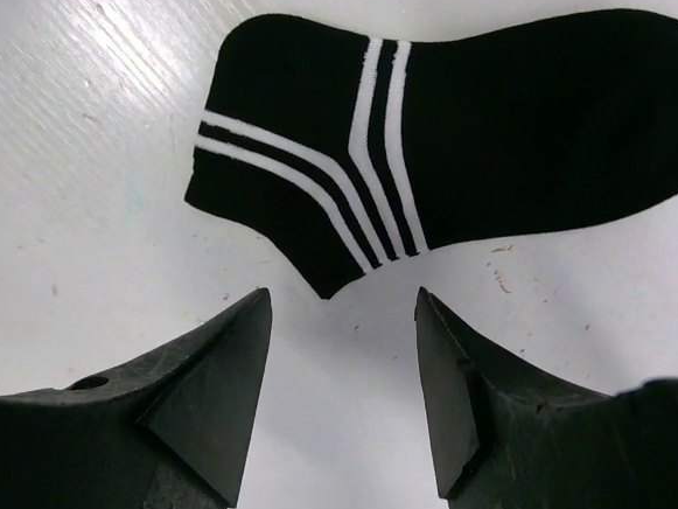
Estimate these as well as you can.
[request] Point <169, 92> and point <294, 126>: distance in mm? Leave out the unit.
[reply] 43
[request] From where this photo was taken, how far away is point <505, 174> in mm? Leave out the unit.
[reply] 171
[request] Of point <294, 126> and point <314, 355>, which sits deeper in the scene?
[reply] point <314, 355>
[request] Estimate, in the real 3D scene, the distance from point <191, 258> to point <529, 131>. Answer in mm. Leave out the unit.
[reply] 136
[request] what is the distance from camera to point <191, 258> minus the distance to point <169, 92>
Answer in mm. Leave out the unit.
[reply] 27
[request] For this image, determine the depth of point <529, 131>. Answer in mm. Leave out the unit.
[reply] 164
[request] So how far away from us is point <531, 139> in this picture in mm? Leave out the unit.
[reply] 165
